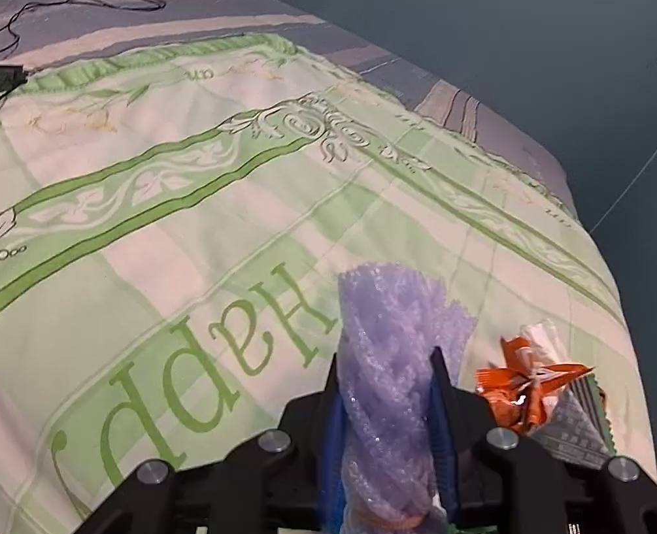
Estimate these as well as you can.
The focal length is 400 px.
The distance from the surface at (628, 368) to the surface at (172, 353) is 53.1 centimetres.
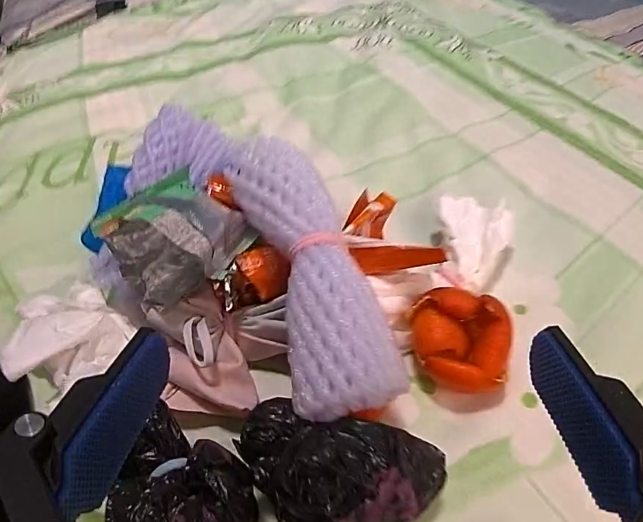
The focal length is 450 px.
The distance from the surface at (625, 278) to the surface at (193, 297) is 28.3 centimetres.
